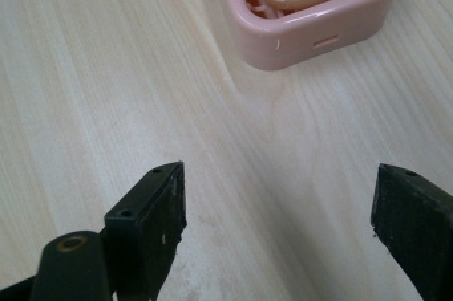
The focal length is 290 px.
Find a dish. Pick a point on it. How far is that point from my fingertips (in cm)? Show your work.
Where the fingertips would meet: pixel (273, 175), depth ≈ 11.2 cm
Dish: pixel (288, 51), depth ≈ 14.7 cm
Forward = object depth - fingertip depth = 14.7 - 11.2 = 3.5 cm
Right of the fingertips ≈ 1.1 cm
Down from the fingertips ≈ -6.2 cm
Straight-line distance = sqrt(forward^2 + right^2 + down^2) = sqrt(3.5^2 + 1.1^2 + (-6.2)^2) = 7.2 cm
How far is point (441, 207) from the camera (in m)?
0.067
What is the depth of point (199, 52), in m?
0.168
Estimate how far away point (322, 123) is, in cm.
15.6
